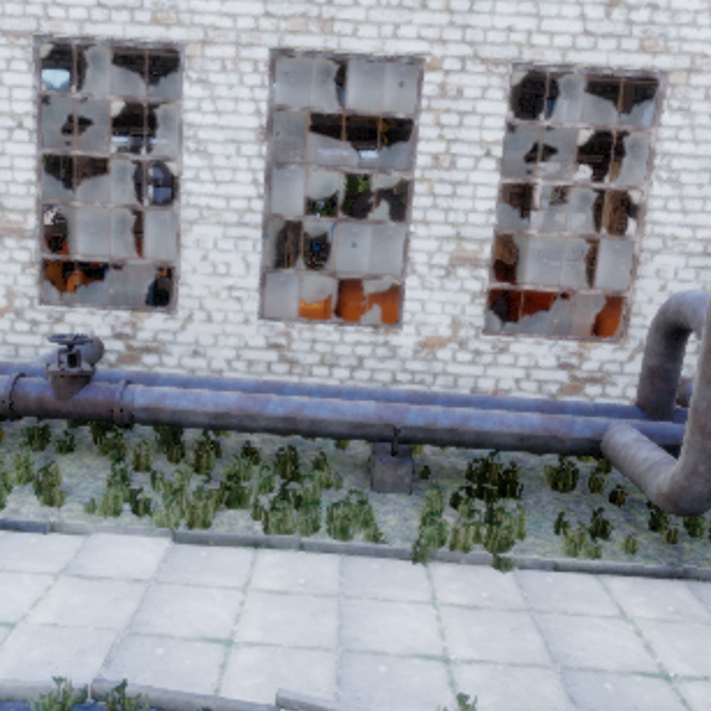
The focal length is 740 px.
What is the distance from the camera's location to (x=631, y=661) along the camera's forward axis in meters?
7.02

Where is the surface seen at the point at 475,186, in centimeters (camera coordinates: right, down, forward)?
(228, -320, 1445)

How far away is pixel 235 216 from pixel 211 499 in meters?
7.12

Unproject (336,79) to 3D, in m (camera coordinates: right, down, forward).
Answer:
(-0.85, -11.50, 31.54)

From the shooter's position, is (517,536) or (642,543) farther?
(642,543)

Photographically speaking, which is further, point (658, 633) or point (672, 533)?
point (672, 533)

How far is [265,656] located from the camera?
6564 mm

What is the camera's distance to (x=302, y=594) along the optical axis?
774cm

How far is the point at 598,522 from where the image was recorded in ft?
32.1

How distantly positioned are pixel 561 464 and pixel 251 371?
21.3 feet

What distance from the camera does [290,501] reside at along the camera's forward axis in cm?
1015

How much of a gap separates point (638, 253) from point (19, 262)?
12.3 metres

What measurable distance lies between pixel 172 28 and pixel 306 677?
12058mm

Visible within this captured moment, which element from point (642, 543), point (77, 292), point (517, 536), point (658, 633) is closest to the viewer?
point (658, 633)

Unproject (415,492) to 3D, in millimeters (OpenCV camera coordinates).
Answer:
(875, 2060, 11016)

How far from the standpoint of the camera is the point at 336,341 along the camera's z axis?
14959 mm

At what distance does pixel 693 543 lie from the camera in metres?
9.95

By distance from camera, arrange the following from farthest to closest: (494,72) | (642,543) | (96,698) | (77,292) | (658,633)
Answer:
(77,292) → (494,72) → (642,543) → (658,633) → (96,698)

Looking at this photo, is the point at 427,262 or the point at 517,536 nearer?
the point at 517,536

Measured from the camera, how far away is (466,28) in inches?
550

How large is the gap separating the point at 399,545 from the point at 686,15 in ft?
36.7

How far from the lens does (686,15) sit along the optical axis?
45.8 feet

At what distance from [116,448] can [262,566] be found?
422cm
